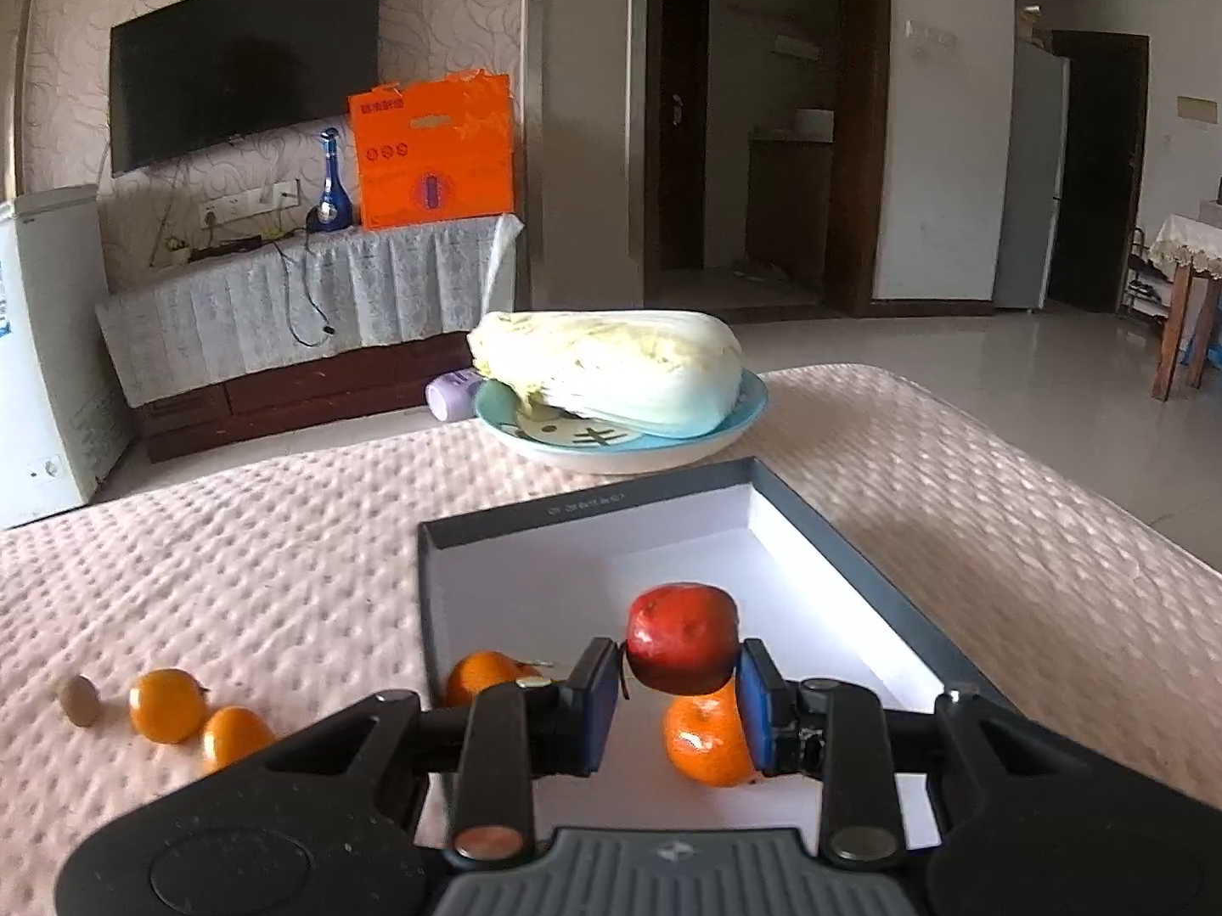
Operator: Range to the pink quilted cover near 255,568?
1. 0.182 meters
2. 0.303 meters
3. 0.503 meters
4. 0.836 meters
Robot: 2
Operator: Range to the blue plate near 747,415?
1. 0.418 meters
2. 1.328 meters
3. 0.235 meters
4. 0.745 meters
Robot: 1
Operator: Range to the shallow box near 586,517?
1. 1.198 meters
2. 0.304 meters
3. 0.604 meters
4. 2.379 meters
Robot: 2
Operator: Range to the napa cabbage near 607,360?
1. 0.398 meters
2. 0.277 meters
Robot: 1
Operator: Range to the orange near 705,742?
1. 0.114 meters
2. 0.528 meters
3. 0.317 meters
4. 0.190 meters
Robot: 4
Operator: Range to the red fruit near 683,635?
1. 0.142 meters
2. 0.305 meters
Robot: 1
